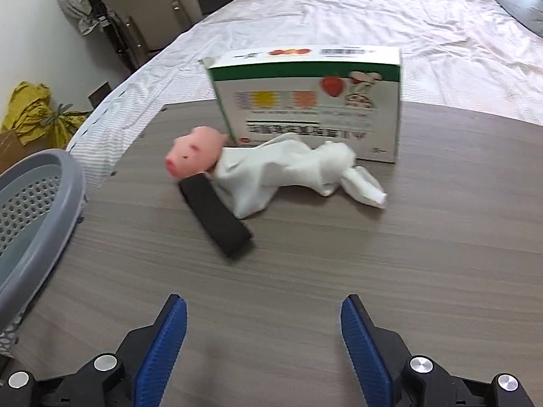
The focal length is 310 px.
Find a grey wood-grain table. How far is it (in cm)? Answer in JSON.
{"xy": [465, 265], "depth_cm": 15.1}
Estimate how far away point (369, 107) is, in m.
0.178
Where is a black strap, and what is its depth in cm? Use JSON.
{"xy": [219, 225], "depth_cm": 18.7}
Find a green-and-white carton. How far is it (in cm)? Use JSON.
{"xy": [308, 103], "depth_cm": 19.2}
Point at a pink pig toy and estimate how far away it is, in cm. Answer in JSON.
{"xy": [194, 152], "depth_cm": 21.8}
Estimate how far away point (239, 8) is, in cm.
92.2
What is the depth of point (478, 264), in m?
0.149
